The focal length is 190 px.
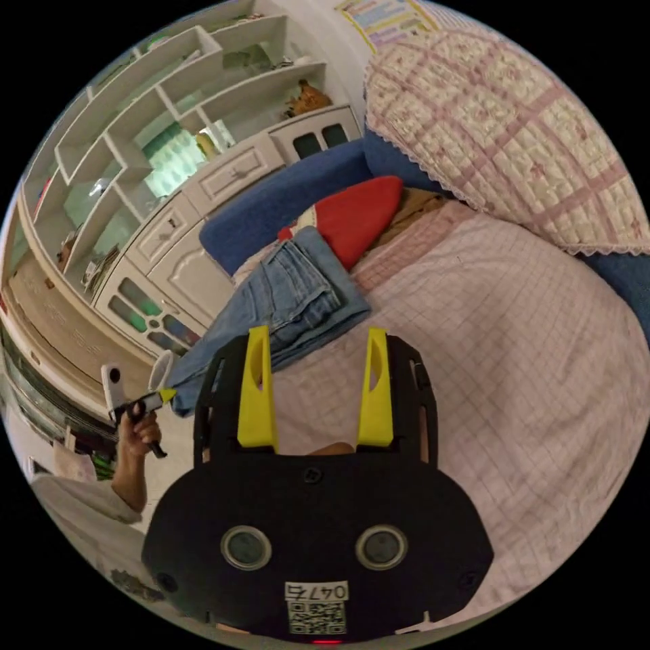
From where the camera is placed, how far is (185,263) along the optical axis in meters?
0.966

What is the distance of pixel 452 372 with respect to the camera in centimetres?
20.4

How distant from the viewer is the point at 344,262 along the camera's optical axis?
0.410 m

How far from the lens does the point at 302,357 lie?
32.2 cm

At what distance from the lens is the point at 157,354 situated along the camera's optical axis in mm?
1314

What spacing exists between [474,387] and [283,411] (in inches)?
10.84

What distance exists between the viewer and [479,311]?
227 millimetres

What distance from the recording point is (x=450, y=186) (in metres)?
0.360

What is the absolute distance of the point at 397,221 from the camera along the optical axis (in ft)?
1.429

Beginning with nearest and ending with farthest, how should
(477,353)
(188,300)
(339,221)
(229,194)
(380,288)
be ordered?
(477,353)
(380,288)
(339,221)
(229,194)
(188,300)

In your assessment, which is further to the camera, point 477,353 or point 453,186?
point 453,186

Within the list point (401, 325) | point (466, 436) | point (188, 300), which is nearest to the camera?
point (466, 436)

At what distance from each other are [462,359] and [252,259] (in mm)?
763

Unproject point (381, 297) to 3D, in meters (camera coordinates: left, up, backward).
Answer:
(-0.096, 0.061, -0.332)

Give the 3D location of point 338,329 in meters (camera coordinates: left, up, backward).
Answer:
(-0.016, 0.003, -0.319)

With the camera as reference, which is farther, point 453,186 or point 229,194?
point 229,194

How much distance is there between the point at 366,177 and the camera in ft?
2.127

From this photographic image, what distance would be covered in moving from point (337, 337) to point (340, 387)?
0.292 feet

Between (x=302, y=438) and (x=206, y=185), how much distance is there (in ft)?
3.967

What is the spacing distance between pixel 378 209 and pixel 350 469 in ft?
1.794

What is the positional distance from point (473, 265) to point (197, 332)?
5.654 ft

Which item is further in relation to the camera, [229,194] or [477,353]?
[229,194]

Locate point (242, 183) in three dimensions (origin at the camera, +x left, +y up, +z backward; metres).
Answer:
(0.474, 0.806, -0.796)
